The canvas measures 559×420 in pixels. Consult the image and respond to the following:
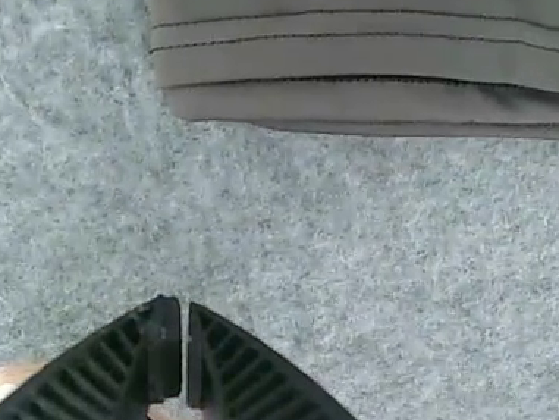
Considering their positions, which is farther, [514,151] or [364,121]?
[514,151]

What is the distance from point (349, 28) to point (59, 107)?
9.5 cm

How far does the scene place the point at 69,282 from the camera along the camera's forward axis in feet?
0.748

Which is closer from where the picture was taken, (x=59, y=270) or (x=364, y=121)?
(x=364, y=121)

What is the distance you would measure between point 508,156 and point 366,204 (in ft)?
0.171

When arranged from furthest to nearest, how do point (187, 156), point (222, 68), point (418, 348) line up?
point (418, 348)
point (187, 156)
point (222, 68)

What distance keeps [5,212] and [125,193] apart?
41 mm

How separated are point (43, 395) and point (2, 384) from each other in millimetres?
155

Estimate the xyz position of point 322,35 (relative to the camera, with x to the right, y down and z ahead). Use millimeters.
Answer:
(12, -49, 187)

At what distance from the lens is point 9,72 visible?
0.205 m

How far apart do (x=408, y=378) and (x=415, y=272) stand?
4.4 cm

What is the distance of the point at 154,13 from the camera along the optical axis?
192 millimetres

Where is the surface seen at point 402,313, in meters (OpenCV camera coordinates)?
(0.046, 0.039, 0.251)

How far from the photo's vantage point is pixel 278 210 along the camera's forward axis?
0.232m

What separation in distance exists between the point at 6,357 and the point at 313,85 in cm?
14.6

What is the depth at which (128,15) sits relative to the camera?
205 millimetres

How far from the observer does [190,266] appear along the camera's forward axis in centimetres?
23.3

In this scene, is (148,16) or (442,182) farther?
(442,182)

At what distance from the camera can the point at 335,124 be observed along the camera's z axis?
0.195 metres

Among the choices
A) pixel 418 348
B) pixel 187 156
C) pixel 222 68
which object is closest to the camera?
pixel 222 68

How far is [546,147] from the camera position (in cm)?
24.0

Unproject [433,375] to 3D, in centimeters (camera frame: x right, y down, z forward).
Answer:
(5.9, 6.4, 26.1)

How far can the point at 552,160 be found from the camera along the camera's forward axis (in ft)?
0.794
